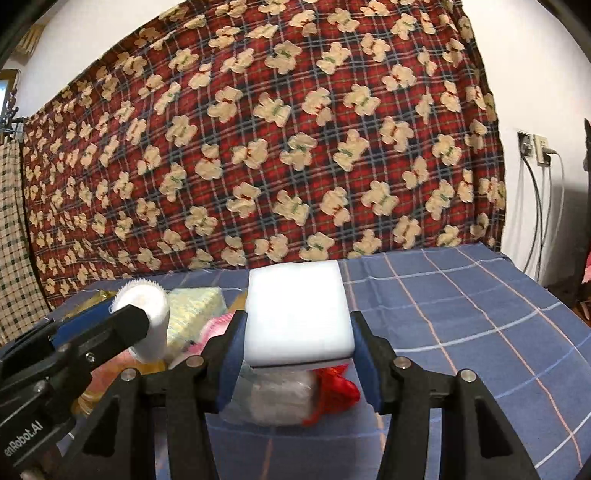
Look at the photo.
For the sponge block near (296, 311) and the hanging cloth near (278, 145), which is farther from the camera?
The hanging cloth
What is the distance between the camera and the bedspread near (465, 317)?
Roughly 9.2 inches
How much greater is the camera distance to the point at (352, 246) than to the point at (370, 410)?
Roughly 13.6 inches
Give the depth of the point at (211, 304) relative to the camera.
Roughly 11.4 inches
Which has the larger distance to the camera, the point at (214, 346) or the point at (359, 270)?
The point at (359, 270)
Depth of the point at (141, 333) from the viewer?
Roughly 3.6 inches
